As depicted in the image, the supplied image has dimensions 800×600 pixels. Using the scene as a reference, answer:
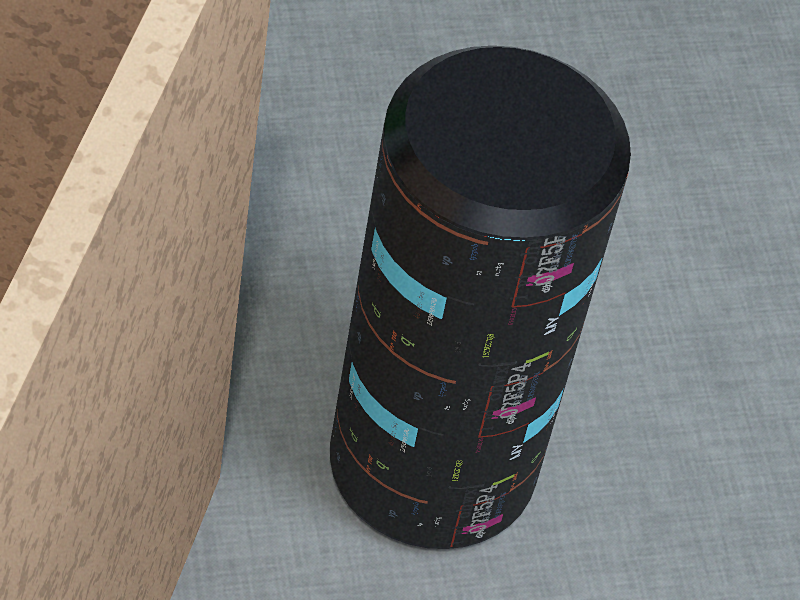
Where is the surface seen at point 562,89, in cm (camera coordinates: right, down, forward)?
(3.5, -4.5, 53.9)

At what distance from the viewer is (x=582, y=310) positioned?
56.0cm

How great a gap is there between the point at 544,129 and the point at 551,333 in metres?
0.05

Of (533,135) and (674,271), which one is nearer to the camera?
(533,135)

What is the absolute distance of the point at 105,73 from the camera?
1.665 ft

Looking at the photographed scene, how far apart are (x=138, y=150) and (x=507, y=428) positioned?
0.631 feet

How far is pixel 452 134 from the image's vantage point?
0.53 metres

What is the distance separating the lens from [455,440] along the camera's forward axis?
0.58 metres

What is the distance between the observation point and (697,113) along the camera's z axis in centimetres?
72.0

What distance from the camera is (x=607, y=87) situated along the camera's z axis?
722 millimetres

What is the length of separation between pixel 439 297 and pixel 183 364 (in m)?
0.06

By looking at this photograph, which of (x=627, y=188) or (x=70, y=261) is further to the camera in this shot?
(x=627, y=188)

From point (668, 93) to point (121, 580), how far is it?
0.879 ft

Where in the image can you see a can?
(473,290)

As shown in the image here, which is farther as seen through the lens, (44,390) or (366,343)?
(366,343)

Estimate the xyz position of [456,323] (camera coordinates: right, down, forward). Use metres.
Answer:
(0.012, 0.005, 0.545)

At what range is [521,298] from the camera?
1.761 ft

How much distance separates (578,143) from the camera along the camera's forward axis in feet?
1.74
